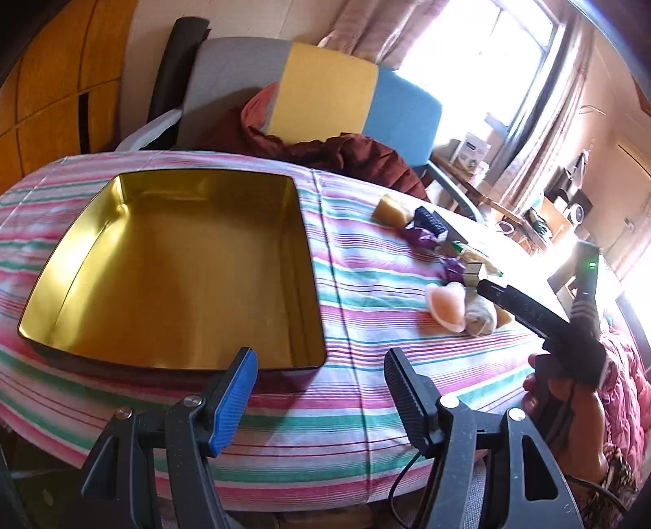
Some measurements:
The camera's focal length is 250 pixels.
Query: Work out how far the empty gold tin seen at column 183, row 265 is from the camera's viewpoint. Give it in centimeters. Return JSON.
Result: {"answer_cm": 24}
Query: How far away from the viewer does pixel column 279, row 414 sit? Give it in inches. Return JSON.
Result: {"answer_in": 7}
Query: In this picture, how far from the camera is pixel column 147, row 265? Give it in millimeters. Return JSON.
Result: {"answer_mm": 227}
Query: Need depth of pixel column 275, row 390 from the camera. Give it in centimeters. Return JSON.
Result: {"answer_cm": 18}
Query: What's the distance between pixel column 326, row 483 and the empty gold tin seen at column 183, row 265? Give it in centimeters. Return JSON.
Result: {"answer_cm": 25}
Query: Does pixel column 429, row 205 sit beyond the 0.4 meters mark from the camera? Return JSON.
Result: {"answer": true}
